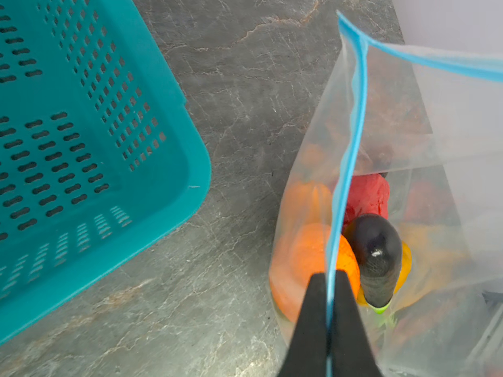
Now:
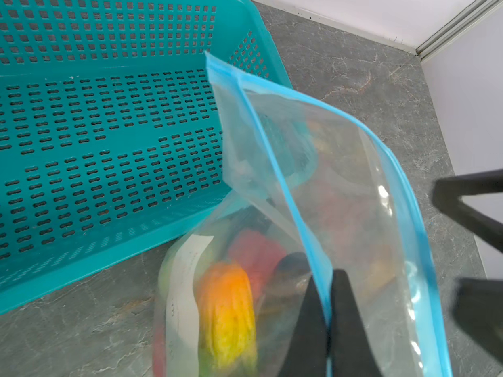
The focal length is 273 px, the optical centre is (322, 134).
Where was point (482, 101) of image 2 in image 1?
[463, 27]
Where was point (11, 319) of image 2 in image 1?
out of view
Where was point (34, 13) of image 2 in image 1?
out of view
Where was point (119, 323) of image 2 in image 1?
out of view
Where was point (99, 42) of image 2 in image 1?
out of view
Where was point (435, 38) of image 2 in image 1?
out of view
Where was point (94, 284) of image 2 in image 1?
out of view
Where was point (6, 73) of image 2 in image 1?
out of view
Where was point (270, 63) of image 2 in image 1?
out of view
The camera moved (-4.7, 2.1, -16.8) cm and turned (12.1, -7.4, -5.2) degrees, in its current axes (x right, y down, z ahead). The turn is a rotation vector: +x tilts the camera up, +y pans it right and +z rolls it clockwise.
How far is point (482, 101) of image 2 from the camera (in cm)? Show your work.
In image 1: (463, 27)
Lens distortion: small, but non-square pixels can throw off triangulation
Depth ≈ 69.1 cm
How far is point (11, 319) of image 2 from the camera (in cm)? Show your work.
In image 1: out of view, so can't triangulate
Depth ≈ 24.2 cm
